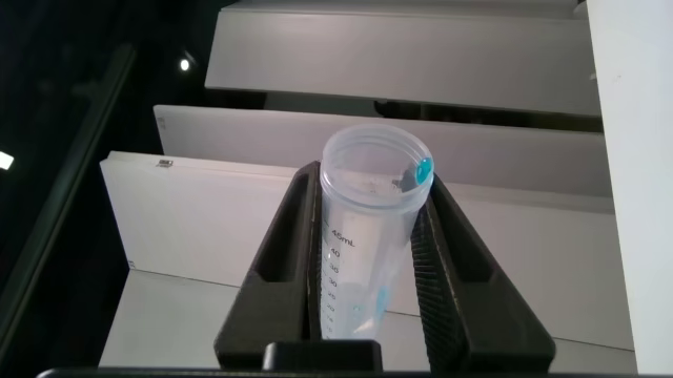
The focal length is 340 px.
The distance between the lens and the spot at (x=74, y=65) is 229.0 cm.
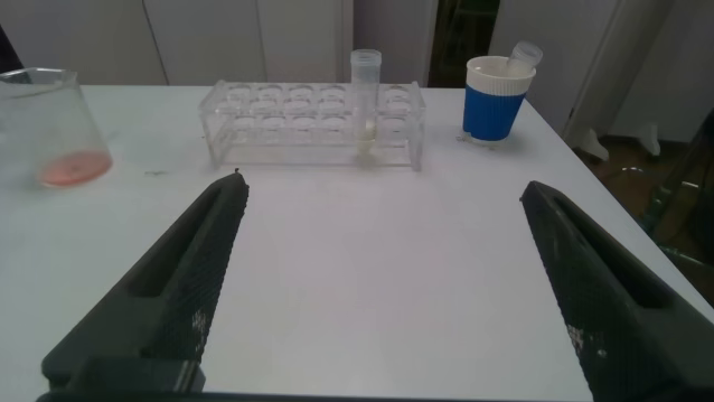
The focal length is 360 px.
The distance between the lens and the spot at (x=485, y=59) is 45.0 cm.
